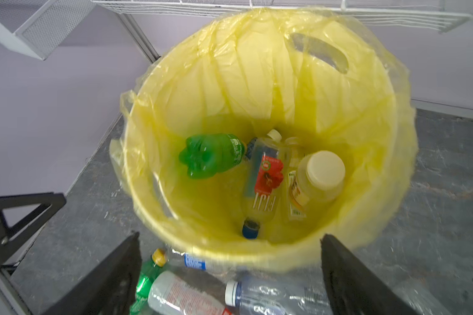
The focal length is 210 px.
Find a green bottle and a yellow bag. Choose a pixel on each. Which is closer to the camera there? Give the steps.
Green bottle: pixel (209, 155), depth ≈ 30.9 cm
Yellow bag: pixel (251, 86), depth ≈ 36.4 cm
Compare the depths: 30.9 < 36.4
Closer to the camera: green bottle
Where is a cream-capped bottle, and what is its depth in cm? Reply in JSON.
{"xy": [321, 174], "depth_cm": 24.3}
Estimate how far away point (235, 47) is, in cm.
30.5
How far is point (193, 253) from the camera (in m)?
0.154
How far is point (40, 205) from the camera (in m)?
0.281
